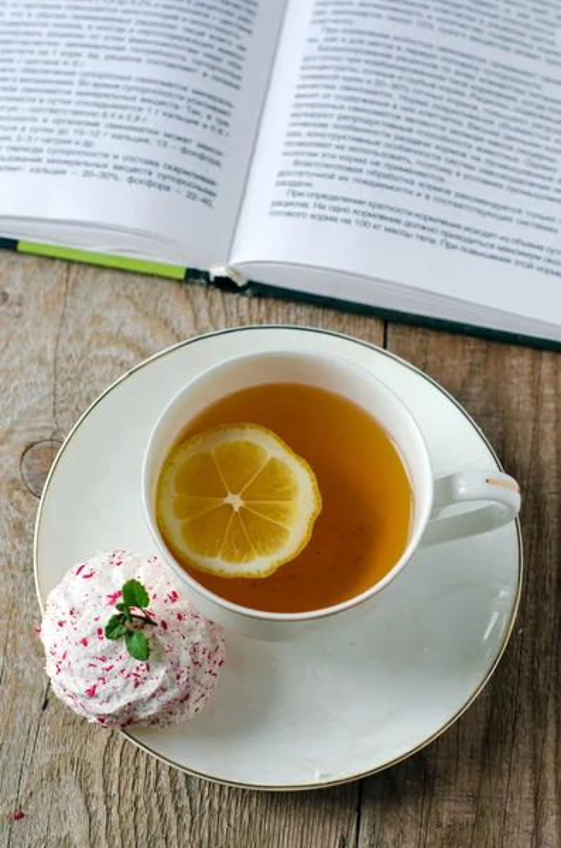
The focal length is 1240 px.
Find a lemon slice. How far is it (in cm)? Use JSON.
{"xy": [236, 502], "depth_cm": 38.2}
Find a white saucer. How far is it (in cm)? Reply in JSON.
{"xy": [307, 674], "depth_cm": 38.2}
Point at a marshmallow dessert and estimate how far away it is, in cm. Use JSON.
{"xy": [129, 643], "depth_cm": 35.6}
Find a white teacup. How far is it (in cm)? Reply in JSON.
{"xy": [392, 424], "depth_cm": 38.2}
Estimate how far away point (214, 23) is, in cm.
48.4
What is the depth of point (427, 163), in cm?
46.6
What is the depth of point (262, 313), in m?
0.463
